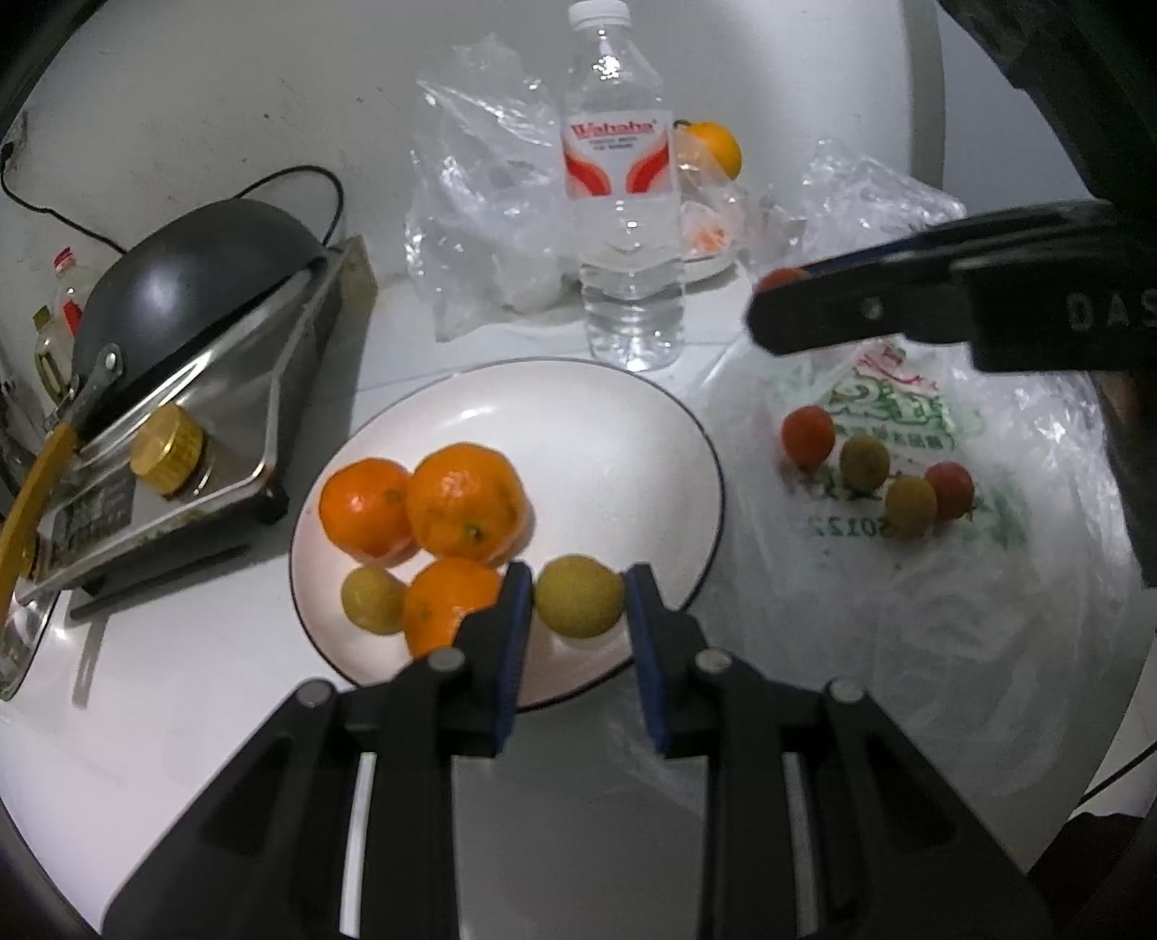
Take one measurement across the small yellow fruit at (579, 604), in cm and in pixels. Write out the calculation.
Physical span ~ 2.2 cm
Edge pixels: (579, 555), (579, 638)
Span in pixels = 638 - 555 = 83 px
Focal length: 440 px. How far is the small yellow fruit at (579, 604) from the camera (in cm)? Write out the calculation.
Depth = focal length * physical span / span in pixels = 440 * 2.2 / 83 = 11.7 cm
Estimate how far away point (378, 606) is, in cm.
13.9
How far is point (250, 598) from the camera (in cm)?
17.6
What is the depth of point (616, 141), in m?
0.172
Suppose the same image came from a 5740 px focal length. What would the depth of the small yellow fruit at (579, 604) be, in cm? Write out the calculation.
Depth = focal length * physical span / span in pixels = 5740 * 2.2 / 83 = 152.1 cm
